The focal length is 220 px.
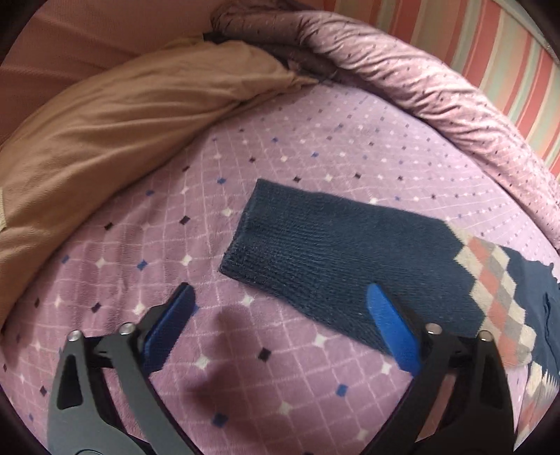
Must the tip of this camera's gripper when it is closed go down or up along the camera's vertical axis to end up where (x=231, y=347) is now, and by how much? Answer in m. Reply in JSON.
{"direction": "down", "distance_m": 0.035}

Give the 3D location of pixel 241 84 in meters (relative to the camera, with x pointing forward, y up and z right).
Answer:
(0.270, 0.209, -0.057)

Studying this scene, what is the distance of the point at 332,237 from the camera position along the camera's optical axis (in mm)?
161

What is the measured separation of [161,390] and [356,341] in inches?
4.79

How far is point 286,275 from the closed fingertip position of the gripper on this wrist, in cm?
0.9

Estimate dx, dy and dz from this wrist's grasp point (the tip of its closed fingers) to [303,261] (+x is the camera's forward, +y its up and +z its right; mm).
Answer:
(15, 9, 16)

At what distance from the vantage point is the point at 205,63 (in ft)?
0.86

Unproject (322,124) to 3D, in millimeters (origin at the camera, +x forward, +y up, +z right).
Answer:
(294, 149, 63)

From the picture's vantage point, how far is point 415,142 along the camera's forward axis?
1.043ft

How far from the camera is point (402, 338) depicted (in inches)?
2.70

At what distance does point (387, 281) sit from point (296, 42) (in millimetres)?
607

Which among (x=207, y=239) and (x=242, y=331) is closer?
(x=242, y=331)

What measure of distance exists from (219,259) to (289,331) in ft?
0.22

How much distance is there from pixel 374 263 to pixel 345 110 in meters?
0.31

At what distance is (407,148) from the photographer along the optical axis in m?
0.30

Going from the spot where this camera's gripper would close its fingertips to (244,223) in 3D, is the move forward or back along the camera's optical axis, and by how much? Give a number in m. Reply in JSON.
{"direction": "forward", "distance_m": 0.029}

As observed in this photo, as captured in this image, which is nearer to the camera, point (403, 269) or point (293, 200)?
point (403, 269)

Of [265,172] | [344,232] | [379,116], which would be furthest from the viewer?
[379,116]

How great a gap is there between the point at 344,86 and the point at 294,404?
1.987 feet

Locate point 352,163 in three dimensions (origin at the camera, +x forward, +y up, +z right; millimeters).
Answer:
(239, 72, 85)

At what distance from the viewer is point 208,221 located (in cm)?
16.3

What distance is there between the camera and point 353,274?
14.3 cm

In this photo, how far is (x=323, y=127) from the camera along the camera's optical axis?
0.940ft

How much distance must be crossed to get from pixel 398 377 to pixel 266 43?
71.9 centimetres

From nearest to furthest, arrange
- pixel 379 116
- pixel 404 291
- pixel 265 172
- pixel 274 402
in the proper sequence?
1. pixel 274 402
2. pixel 404 291
3. pixel 265 172
4. pixel 379 116

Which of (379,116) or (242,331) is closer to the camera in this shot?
(242,331)

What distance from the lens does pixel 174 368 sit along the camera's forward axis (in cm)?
9.1
